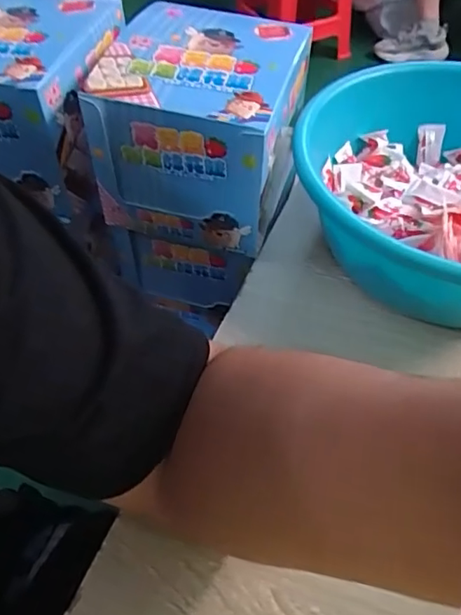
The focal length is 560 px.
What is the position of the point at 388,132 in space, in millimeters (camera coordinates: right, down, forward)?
(157, -174, 543)

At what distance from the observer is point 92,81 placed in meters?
0.418

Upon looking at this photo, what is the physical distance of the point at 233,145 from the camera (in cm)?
40.4

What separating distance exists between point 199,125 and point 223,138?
0.020 meters

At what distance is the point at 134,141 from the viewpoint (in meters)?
0.427

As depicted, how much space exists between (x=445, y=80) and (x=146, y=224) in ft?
1.021

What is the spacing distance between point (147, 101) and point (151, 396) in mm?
233

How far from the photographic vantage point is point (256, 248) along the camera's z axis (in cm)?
48.2

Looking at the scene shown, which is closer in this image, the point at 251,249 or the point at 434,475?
the point at 434,475

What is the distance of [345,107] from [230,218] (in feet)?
0.531

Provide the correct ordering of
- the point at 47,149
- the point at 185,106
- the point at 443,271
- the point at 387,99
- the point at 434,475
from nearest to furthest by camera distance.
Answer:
the point at 434,475
the point at 443,271
the point at 185,106
the point at 47,149
the point at 387,99

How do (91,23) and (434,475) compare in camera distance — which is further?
(91,23)

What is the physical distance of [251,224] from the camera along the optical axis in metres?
0.458

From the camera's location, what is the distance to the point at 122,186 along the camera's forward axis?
467 mm

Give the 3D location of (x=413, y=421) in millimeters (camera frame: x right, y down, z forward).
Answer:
(51, 32, 156)

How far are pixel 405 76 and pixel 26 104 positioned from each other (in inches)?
13.19

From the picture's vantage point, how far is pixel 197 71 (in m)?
0.422

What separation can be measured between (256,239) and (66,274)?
0.756ft

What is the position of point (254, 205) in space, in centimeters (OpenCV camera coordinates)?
(1.9, -8.1, 44.0)

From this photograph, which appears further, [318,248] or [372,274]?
[318,248]

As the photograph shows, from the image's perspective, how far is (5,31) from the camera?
46.7cm

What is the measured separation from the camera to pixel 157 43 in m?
0.438

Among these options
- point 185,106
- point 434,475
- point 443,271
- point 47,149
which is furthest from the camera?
point 47,149
